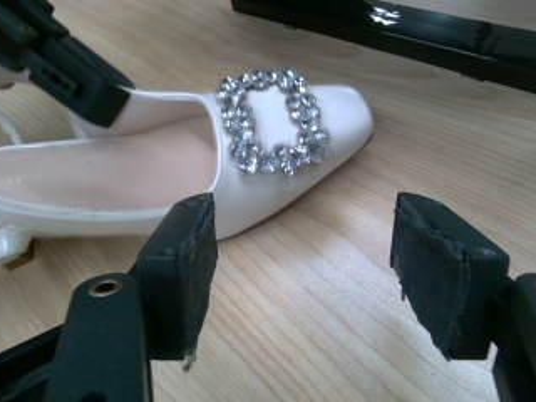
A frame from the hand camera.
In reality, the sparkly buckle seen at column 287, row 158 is 4.0 cm wide.
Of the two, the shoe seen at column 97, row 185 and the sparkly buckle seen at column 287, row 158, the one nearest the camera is the sparkly buckle.
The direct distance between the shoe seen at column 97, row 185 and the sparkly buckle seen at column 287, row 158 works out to 9.6 cm.
